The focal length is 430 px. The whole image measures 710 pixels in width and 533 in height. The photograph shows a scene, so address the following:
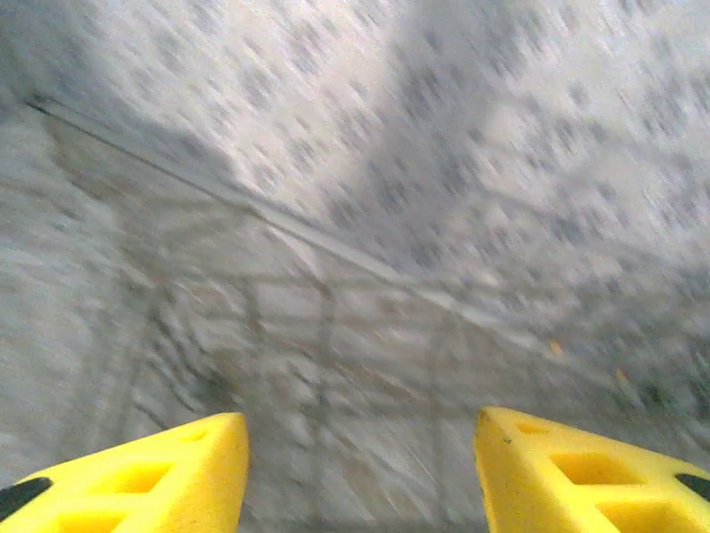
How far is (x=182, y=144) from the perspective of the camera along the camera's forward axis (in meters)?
0.60

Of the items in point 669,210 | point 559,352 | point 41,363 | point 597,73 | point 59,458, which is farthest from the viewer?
point 559,352

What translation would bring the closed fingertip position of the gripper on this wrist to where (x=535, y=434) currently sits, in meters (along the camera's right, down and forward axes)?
(0.031, -0.005, -0.016)

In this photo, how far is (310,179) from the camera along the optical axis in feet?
1.72

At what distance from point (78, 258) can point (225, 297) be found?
0.600 ft

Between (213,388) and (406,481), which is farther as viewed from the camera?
(213,388)

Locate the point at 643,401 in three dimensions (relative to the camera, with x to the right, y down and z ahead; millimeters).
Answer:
(322, 151, 481)

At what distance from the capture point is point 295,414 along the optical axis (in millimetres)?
433

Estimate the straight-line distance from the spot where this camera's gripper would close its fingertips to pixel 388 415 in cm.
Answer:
37.0

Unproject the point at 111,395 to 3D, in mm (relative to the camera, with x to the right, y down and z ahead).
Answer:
(-242, 127, 424)

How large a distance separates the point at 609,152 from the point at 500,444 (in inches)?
13.04

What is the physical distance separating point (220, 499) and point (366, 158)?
41.2cm

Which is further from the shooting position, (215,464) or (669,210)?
(669,210)

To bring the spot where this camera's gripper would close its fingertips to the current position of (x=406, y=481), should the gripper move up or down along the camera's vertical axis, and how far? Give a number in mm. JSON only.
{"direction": "down", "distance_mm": 168}

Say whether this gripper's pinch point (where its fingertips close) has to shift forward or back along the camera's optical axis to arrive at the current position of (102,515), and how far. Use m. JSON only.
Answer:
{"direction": "back", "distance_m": 0.035}

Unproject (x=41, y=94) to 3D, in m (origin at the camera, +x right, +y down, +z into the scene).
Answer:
(-0.492, -0.269, 0.670)

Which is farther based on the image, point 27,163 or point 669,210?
point 27,163

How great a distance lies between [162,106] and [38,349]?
12.68 inches

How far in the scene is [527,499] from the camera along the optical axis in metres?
0.07

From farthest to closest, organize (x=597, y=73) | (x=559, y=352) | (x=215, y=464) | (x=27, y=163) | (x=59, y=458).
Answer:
(x=27, y=163) > (x=559, y=352) > (x=59, y=458) > (x=597, y=73) > (x=215, y=464)

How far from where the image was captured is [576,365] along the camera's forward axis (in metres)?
0.51

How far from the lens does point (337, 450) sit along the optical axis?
1.372ft

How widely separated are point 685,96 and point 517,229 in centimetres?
17.5

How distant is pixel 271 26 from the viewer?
15.51 inches

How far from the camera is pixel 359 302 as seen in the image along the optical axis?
0.51 metres

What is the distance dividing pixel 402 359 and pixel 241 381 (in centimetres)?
17.3

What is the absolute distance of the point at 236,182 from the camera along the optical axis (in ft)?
1.97
